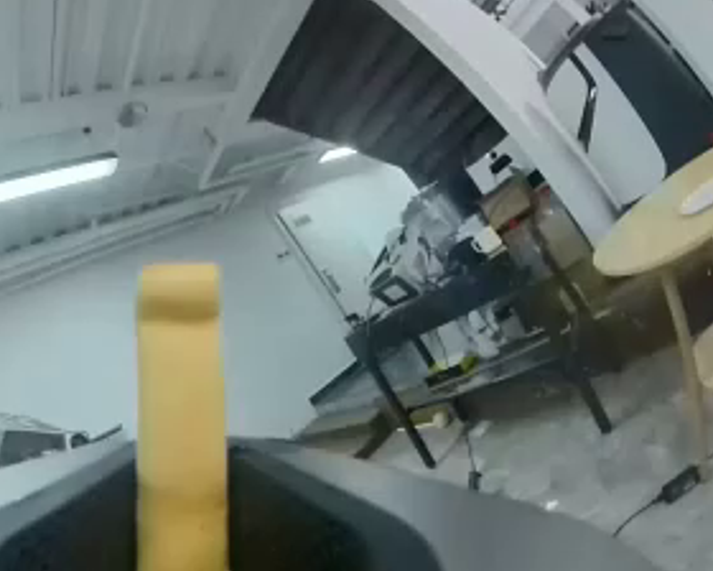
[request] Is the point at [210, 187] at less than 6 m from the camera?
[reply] Yes.
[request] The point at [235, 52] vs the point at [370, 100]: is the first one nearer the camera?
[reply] Yes.
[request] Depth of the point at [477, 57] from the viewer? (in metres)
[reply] About 2.02 m.
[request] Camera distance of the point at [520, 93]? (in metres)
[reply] About 2.15 m.
